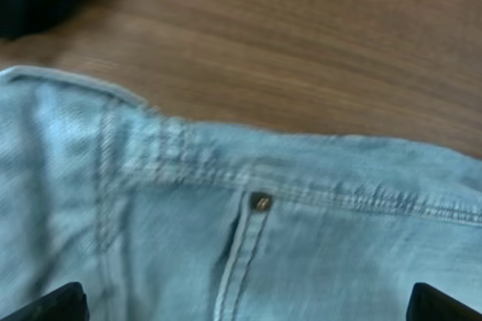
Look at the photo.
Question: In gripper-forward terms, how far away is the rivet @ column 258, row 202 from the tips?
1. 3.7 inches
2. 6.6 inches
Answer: 1

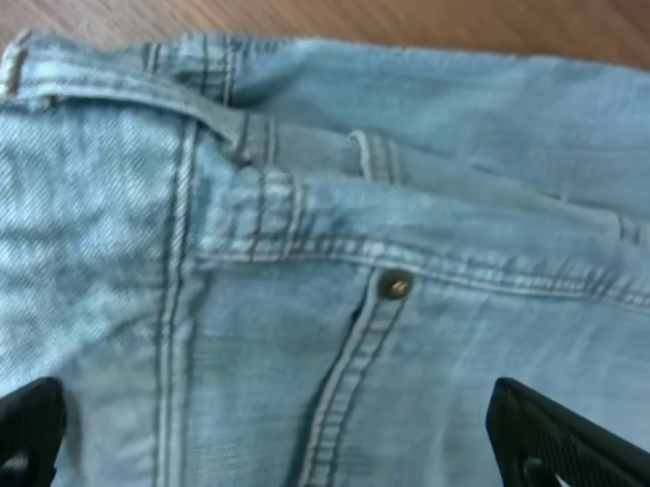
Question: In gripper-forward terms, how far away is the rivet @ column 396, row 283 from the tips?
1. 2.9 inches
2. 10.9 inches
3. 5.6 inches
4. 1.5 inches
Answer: 1

